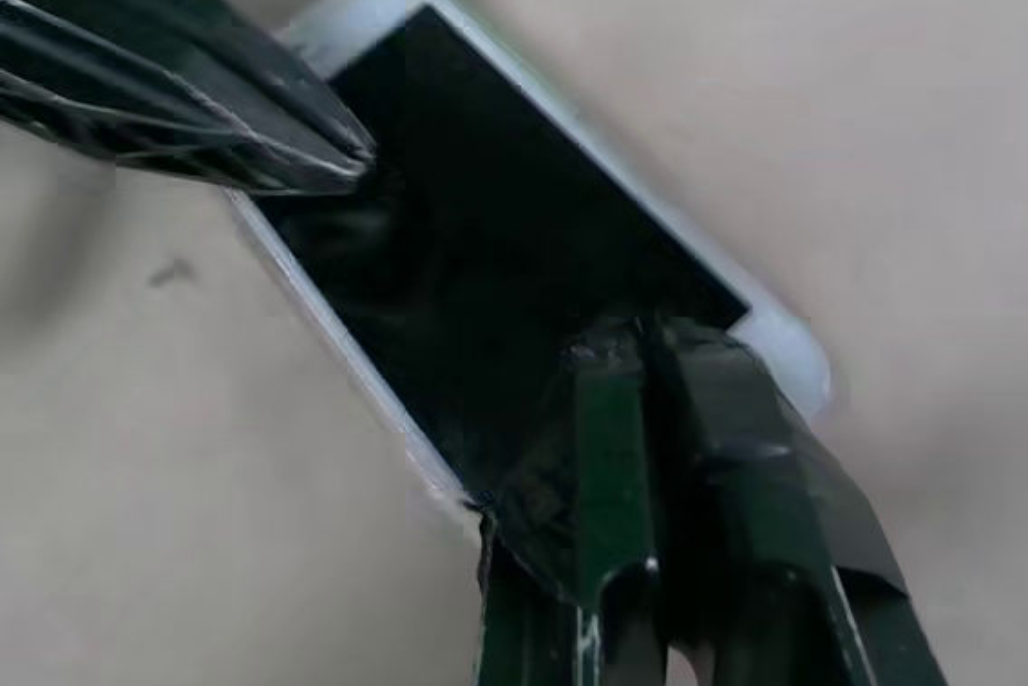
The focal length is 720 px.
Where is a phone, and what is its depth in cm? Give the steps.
Pixel: (467, 333)
Edges: (378, 404), (614, 154)
Apparent size = √((614 − 378)² + (404 − 154)²) = 344 px
Physical size ≈ 5.6 cm
Depth = focal length × physical size ÷ apparent size = 720 × 5.6 ÷ 344 = 11.7 cm
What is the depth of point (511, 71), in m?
0.130
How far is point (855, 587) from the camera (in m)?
0.057
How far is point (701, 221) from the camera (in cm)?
11.5
